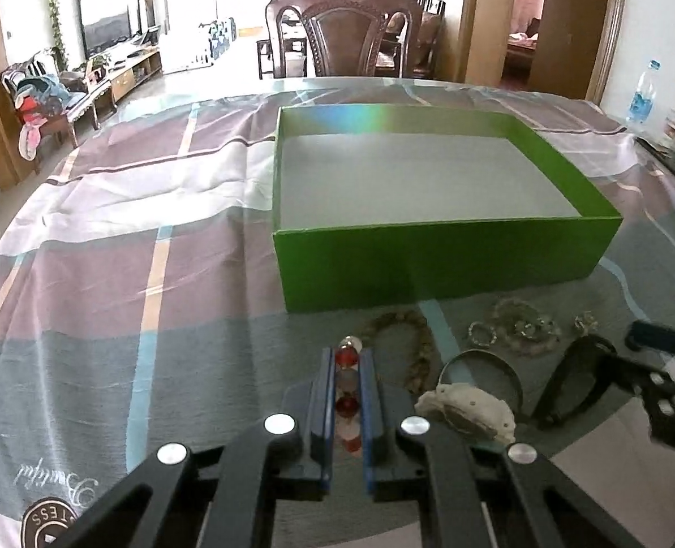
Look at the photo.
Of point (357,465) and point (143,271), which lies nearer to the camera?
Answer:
Point (357,465) is nearer.
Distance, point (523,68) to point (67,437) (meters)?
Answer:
The distance is about 4.971 metres.
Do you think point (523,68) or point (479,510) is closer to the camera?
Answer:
Point (479,510), I think.
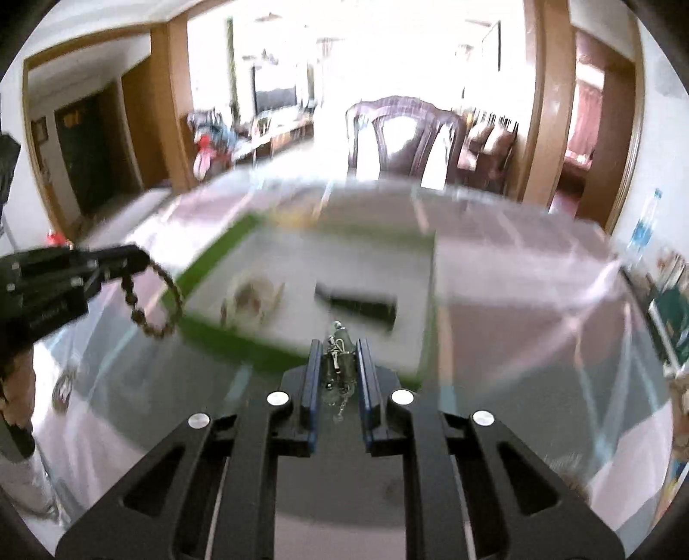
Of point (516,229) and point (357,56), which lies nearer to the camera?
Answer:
Point (516,229) is nearer.
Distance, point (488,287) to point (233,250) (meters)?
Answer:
The distance is about 0.377 metres.
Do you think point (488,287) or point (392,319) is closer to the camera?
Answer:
Point (392,319), I think.
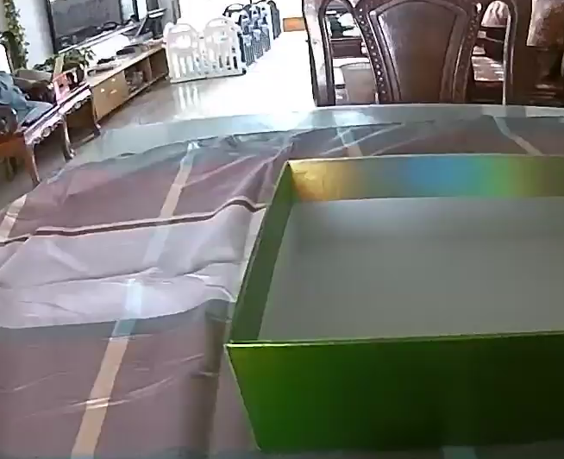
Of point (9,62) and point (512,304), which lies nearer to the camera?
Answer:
Point (512,304) is nearer.
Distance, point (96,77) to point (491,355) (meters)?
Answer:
The distance is about 4.112 metres.
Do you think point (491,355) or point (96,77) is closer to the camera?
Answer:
Point (491,355), I think.
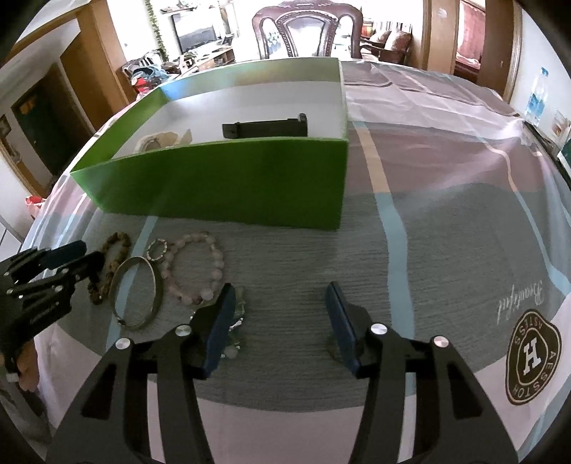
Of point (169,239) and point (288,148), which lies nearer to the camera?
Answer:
Point (288,148) is nearer.
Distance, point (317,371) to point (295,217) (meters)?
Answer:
The distance is about 0.098 metres.
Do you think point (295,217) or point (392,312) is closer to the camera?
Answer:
Point (392,312), I think.
